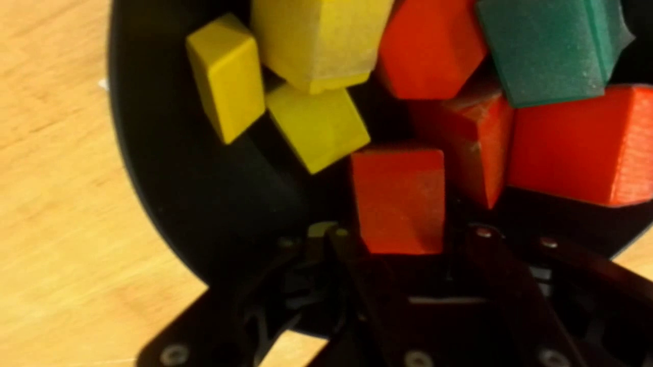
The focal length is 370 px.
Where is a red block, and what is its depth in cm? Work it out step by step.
Position in the image: (399, 201)
Edge pixels: (397, 149), (400, 254)
Span in the image = √((400 - 397)² + (254 - 149)²) = 105 px
Actual span ≈ 3.9 cm
Distance from the camera = focal length · actual span / span in the image = 370 · 3.9 / 105 = 13.7 cm
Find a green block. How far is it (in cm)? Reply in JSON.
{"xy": [546, 51], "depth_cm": 10.4}
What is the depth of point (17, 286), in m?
0.188
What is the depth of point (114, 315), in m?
0.207
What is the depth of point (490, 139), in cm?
12.2
